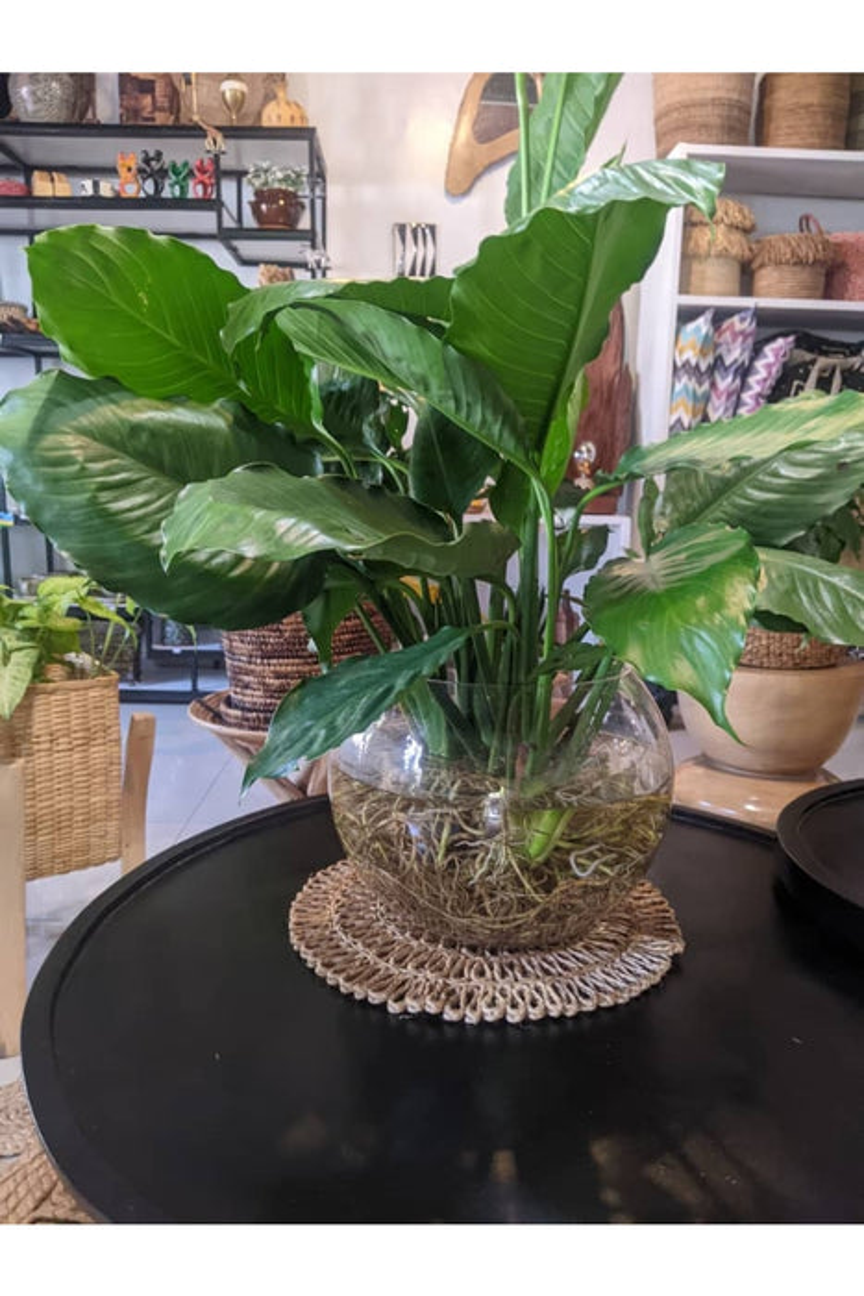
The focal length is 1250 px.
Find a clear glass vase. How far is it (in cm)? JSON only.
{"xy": [507, 808], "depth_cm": 85.3}
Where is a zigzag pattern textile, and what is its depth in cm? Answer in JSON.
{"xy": [692, 373], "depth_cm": 310.4}
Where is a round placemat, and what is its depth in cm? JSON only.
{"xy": [470, 972], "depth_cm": 90.6}
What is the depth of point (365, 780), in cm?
91.6
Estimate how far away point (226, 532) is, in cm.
66.6
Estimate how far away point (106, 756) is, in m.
1.97
